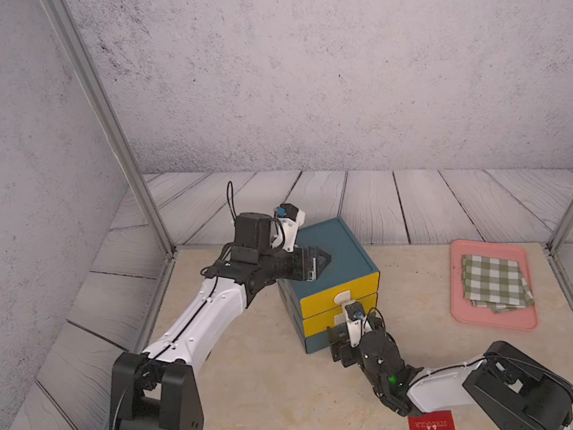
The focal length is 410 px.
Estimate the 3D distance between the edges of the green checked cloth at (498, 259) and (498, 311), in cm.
16.5
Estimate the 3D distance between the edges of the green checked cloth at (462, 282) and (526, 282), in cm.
17.7
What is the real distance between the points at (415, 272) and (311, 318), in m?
0.413
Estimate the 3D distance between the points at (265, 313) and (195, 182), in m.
0.402
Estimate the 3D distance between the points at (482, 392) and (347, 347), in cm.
36.1
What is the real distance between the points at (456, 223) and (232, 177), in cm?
65.5
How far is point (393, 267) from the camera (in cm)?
119.4
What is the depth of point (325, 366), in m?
0.981
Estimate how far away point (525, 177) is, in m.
1.097
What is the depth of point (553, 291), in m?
1.131
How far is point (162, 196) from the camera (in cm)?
113.8
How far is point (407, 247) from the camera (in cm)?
125.1
